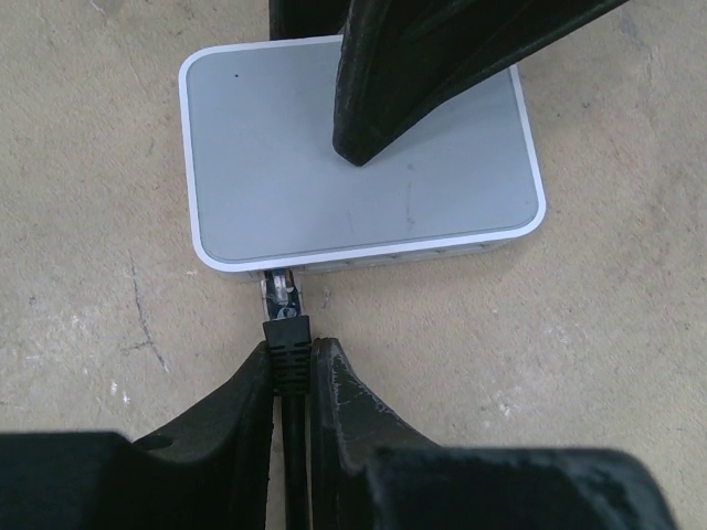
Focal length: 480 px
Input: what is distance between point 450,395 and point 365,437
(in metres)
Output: Approximately 0.087 metres.
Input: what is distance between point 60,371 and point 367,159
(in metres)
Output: Approximately 0.115 metres.
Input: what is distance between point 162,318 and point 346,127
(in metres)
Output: Approximately 0.083 metres.
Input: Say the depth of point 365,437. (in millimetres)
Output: 75 millimetres from the camera.
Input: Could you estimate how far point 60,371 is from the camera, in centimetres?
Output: I'd estimate 14.2 centimetres.
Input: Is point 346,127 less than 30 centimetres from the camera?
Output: yes
